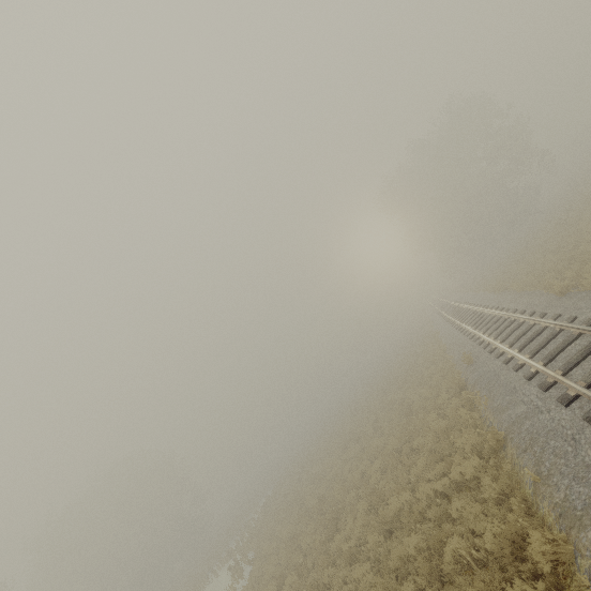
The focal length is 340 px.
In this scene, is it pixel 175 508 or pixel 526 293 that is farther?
pixel 175 508

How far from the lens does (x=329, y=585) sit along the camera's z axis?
11312 millimetres

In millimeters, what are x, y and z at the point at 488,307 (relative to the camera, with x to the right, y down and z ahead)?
(12549, 749, 21933)

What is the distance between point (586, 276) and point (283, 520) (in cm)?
2249

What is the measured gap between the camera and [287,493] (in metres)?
28.1

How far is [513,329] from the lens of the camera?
47.2ft

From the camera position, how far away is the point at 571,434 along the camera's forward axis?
6.87 metres

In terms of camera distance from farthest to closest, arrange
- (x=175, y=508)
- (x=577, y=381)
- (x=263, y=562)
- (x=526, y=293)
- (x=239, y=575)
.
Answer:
(x=175, y=508)
(x=239, y=575)
(x=263, y=562)
(x=526, y=293)
(x=577, y=381)

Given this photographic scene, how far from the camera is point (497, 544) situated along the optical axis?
6107mm

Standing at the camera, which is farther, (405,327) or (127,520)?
(405,327)

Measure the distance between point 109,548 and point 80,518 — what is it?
5557 mm

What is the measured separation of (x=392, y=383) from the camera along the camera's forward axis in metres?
29.8

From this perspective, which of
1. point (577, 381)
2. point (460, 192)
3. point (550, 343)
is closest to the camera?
point (577, 381)

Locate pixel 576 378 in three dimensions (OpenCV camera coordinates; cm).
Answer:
(668, 195, 807)

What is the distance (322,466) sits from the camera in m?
25.8

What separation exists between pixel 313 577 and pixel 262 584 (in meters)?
4.53
